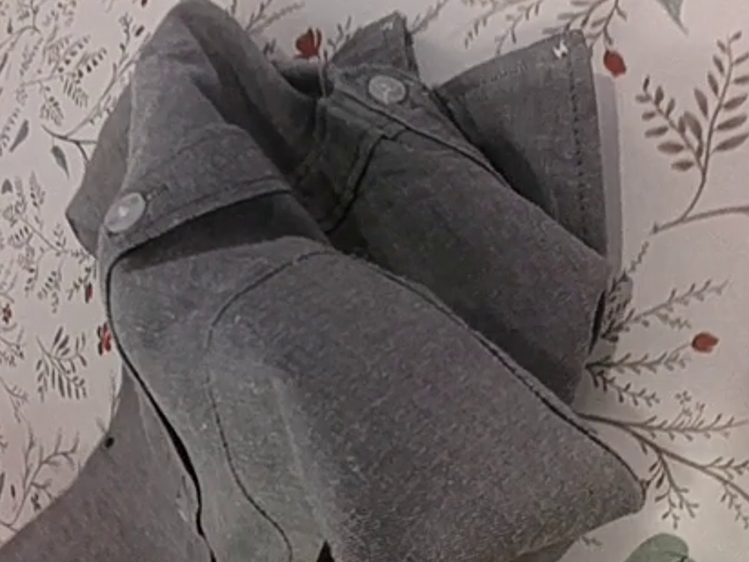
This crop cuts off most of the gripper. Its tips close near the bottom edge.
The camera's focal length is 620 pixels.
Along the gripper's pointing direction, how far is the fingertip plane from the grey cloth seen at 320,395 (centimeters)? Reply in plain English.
The forward offset of the grey cloth seen at 320,395 from the gripper's fingertips along the gripper's pointing direction is 2cm.

